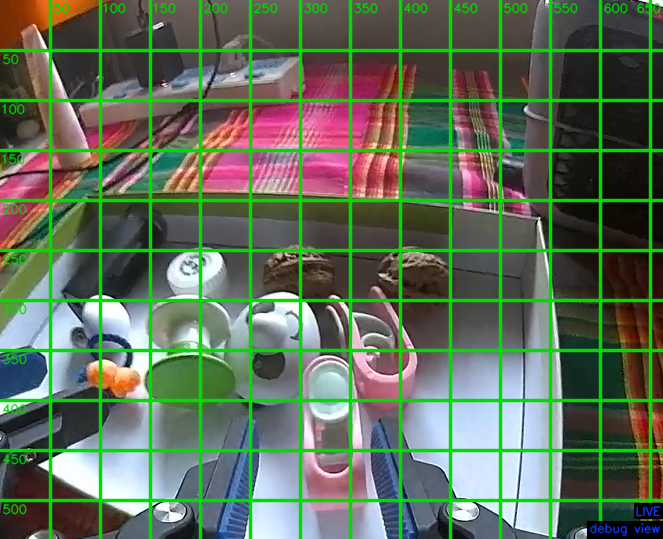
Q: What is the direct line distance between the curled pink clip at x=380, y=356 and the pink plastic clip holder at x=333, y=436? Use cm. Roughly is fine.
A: 4cm
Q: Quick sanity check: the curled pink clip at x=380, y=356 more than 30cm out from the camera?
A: no
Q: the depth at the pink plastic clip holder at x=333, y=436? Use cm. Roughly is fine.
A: 12cm
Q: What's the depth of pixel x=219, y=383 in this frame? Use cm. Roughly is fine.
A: 15cm
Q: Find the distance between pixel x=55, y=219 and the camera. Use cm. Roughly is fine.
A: 27cm
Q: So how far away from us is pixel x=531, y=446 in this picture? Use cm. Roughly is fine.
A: 12cm
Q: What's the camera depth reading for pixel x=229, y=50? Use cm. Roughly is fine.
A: 38cm
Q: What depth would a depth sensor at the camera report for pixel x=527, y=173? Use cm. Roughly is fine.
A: 21cm
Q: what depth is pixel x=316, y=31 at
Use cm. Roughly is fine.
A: 49cm
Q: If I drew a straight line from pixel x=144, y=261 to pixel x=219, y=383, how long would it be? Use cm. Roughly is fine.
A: 10cm
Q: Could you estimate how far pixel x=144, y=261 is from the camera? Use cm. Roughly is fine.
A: 21cm
